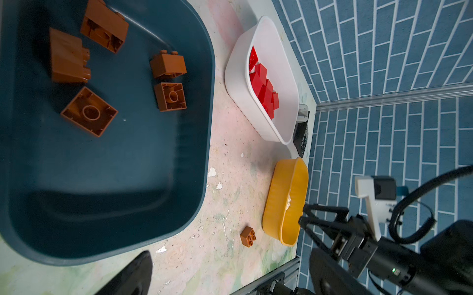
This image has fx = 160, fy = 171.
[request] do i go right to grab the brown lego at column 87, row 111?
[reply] no
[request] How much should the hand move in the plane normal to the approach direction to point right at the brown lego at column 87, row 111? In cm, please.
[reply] 14.1 to the left, then 5.5 up
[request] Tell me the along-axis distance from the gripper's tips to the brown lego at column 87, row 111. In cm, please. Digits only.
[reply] 11.1
